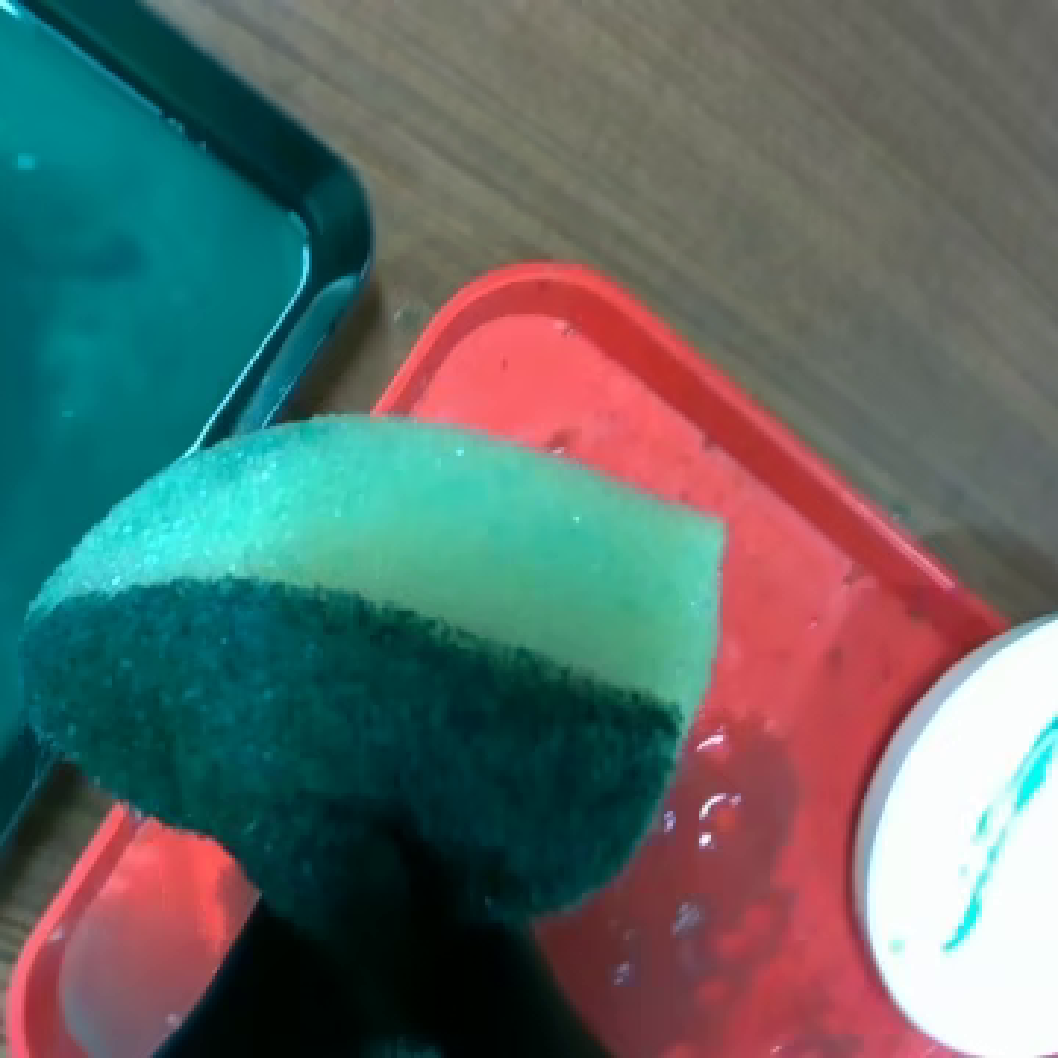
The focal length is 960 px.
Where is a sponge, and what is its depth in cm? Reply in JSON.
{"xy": [371, 633], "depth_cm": 7.0}
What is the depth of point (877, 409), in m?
0.355
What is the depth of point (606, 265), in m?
0.316
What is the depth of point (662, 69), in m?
0.317
